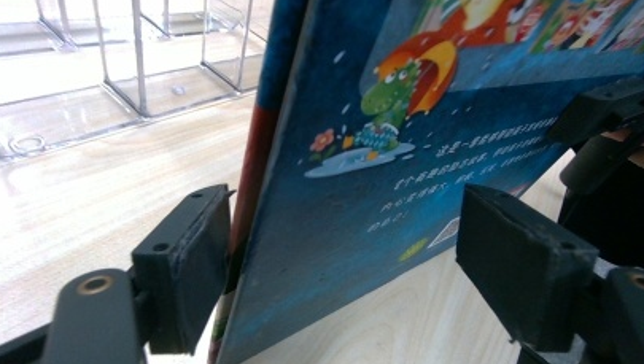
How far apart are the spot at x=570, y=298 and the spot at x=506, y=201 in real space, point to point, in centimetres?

around 2.4 cm

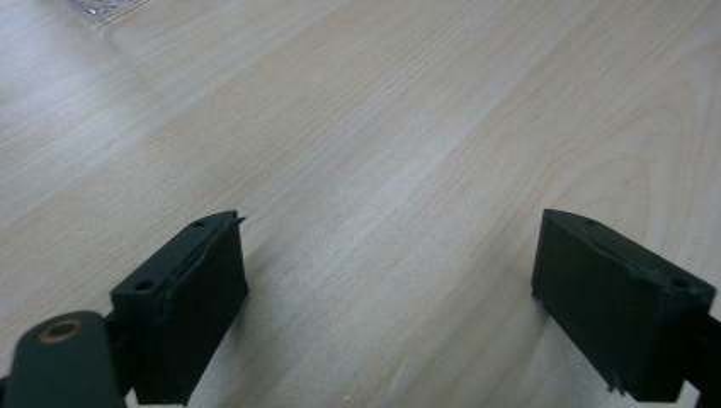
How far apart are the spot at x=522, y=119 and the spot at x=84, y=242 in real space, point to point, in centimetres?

around 14.7 cm

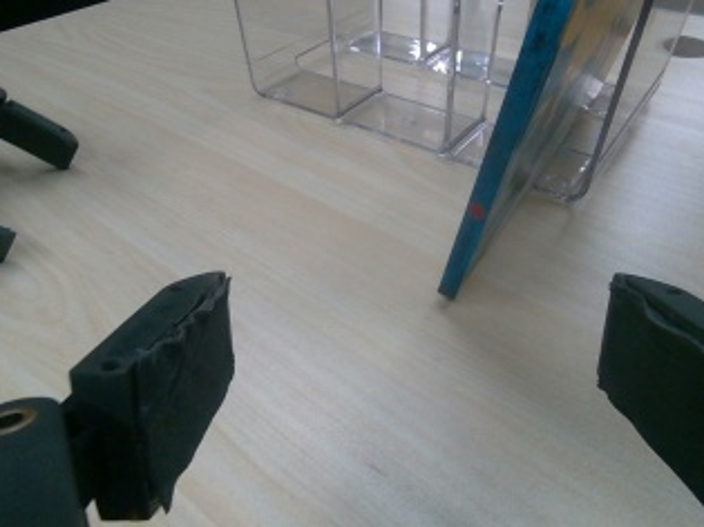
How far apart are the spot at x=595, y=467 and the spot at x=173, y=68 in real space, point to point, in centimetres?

around 40.4 cm

